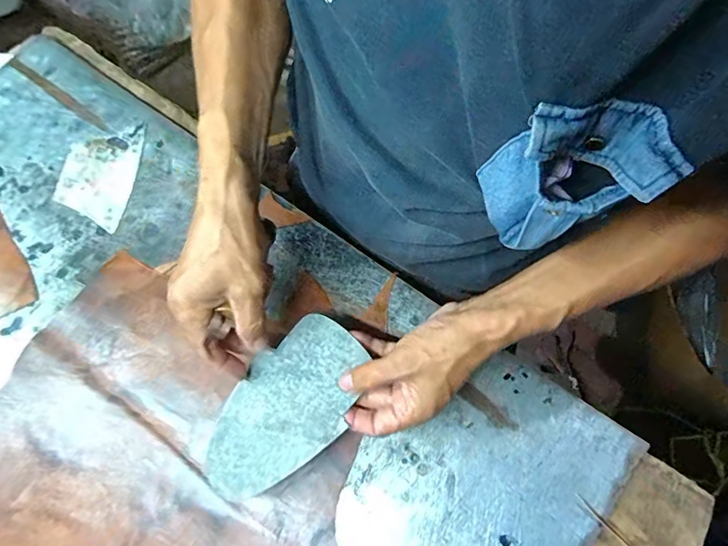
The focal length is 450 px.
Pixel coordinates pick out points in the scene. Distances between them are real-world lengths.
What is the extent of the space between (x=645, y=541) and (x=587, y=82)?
37.6 centimetres

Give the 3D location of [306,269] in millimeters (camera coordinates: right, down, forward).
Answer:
(-55, -3, 451)

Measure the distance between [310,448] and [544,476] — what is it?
199mm

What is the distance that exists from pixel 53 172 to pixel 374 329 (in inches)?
14.87

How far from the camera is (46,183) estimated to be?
50.1 cm

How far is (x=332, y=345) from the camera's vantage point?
1.228ft

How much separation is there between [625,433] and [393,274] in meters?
0.254

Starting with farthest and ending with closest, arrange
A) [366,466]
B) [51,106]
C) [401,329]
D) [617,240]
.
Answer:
[51,106]
[401,329]
[366,466]
[617,240]

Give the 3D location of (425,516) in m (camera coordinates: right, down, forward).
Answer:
(0.052, 0.202, 0.366)

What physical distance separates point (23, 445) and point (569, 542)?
455 millimetres

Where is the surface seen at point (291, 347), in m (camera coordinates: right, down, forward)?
(-0.059, 0.063, 0.385)

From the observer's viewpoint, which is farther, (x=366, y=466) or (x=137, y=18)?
(x=137, y=18)

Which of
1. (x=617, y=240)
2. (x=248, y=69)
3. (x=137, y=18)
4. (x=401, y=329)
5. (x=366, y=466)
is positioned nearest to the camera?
(x=617, y=240)

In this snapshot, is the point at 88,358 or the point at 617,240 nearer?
the point at 617,240

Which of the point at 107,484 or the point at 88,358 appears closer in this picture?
the point at 107,484

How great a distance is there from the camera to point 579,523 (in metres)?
0.350

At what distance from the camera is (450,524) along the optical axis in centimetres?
36.2

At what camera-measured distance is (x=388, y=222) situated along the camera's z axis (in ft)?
1.221

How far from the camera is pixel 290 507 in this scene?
0.375 m

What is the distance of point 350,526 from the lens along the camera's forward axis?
0.366 m

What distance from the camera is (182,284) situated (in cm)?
33.3

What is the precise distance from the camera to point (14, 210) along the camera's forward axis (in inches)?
19.33

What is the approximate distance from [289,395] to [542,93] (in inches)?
11.36
